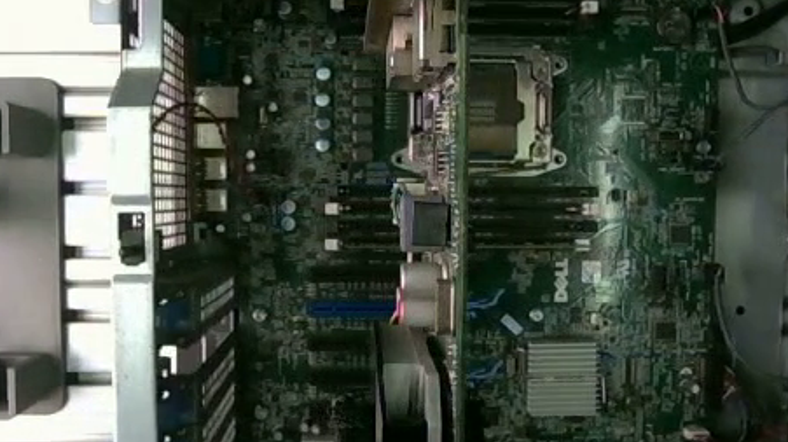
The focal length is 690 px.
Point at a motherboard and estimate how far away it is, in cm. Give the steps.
Position in the image: (579, 234)
Opposite edges: (203, 211), (713, 200)
Size in the image = √((713 − 203)² + (211 − 200)²) = 510 px
Actual size ≈ 30.3 cm
Distance from the camera = focal length × actual size ÷ size in the image = 690 × 30.3 ÷ 510 = 41.0 cm
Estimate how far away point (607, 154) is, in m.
0.408
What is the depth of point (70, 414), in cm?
43.1
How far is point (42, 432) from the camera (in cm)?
43.1
